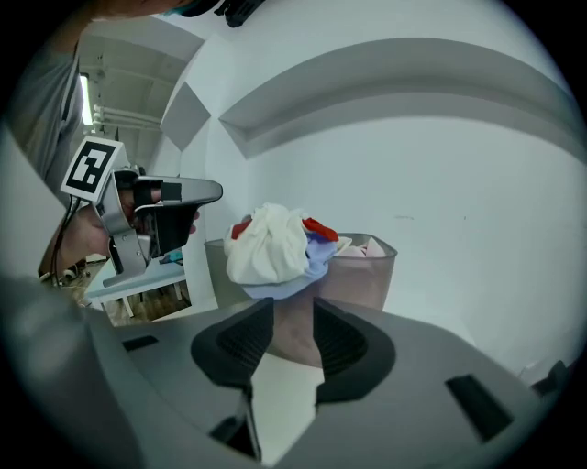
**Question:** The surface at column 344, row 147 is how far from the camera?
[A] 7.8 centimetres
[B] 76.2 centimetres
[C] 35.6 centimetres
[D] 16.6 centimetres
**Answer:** [C]

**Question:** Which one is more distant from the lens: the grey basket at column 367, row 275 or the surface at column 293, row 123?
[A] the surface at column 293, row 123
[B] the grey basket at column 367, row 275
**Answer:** [A]

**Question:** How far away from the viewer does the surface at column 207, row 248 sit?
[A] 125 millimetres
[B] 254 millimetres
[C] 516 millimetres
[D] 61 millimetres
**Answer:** [B]

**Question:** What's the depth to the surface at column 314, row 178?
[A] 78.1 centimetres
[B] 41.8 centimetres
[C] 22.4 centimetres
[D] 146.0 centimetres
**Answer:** [B]

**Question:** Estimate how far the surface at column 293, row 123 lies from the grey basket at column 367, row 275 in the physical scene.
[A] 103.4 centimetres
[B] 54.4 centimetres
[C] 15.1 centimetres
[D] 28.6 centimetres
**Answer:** [B]

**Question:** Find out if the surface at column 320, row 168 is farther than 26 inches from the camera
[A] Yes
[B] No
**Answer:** [B]

